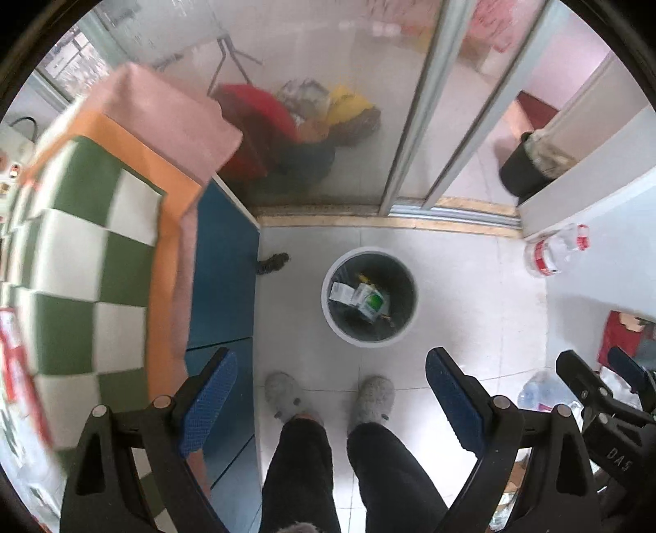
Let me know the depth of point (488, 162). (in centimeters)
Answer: 93.7
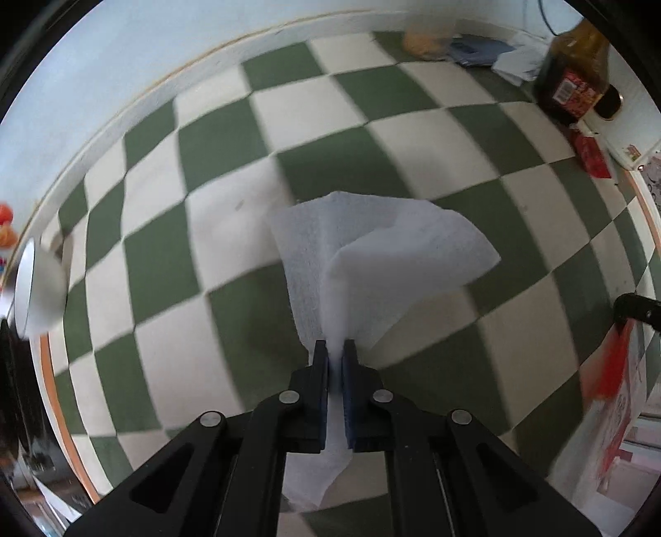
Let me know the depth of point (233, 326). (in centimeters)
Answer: 13.8
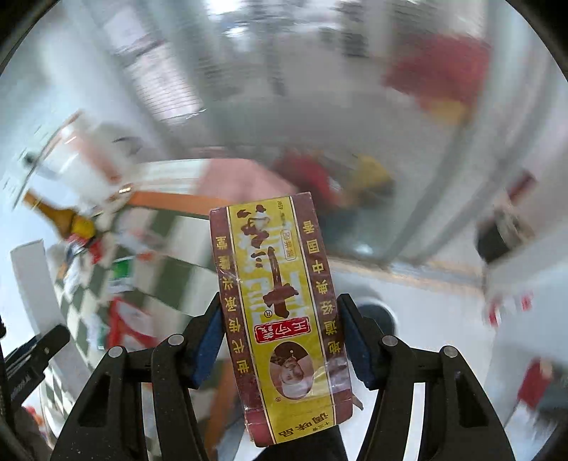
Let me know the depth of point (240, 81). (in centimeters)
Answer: 32.9
